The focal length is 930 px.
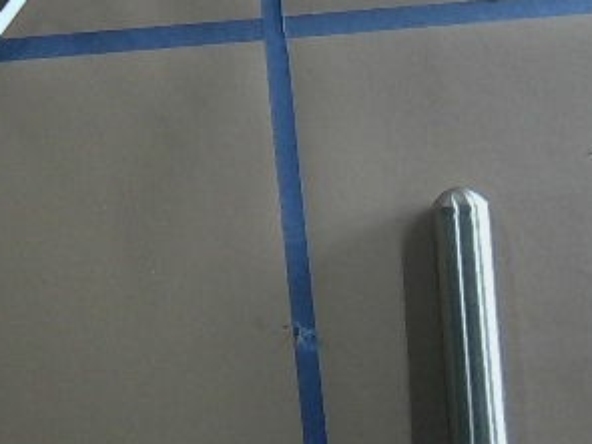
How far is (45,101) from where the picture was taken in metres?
0.392

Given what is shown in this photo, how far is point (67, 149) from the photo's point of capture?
392 mm

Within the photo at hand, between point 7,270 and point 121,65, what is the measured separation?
0.324 feet

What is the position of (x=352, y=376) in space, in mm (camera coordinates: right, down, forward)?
(24, 66, 401)

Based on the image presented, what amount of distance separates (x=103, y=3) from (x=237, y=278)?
13.1 centimetres

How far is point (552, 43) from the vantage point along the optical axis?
41.4cm

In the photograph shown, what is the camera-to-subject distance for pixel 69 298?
15.36 inches

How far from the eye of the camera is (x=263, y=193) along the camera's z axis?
40.0cm

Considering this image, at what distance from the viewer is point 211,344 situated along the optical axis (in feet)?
1.297

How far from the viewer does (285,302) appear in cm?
39.9

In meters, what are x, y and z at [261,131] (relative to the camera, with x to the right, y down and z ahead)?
(-0.015, -0.039, 0.400)

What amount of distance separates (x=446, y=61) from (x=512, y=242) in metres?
0.084

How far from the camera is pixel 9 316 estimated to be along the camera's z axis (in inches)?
15.25

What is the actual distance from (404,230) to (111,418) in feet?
0.483

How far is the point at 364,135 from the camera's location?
1.328 ft

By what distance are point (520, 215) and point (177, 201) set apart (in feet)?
0.489

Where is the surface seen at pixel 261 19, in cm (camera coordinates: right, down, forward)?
(-1.5, -8.8, 40.2)

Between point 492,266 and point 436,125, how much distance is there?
0.066 m
